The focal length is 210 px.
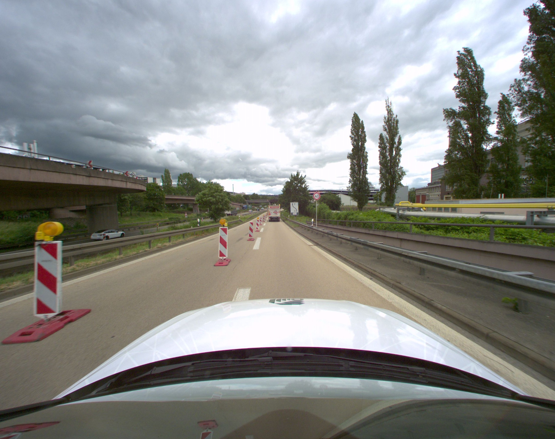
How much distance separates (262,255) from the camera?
8.97m

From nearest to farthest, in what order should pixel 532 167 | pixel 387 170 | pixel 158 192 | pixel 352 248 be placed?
pixel 352 248 → pixel 532 167 → pixel 387 170 → pixel 158 192

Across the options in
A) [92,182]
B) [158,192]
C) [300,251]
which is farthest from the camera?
[158,192]

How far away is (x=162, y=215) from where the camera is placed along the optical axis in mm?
78802

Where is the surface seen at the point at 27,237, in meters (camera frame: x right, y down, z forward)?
(-29.20, 2.12, 25.72)

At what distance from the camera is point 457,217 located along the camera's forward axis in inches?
694

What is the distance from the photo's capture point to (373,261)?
22.0 feet

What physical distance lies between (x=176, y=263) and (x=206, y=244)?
525cm

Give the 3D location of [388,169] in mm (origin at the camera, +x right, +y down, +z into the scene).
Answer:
(31722, -14047, 59240)

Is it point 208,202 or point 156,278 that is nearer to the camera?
point 156,278

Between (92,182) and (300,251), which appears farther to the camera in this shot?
(92,182)

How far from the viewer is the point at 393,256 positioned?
548 cm

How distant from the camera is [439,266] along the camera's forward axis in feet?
13.2

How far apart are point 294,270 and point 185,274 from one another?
3123mm

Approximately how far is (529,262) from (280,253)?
725cm

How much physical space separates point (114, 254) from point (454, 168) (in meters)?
53.2

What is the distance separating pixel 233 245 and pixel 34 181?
11.0m

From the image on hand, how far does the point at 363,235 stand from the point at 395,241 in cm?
275

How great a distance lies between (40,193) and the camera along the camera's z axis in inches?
652

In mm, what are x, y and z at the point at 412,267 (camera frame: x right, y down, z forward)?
(3638, 1275, 5611)

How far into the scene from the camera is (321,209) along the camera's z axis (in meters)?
38.5

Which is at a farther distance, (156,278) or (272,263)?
(272,263)

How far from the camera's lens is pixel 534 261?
3.52 m
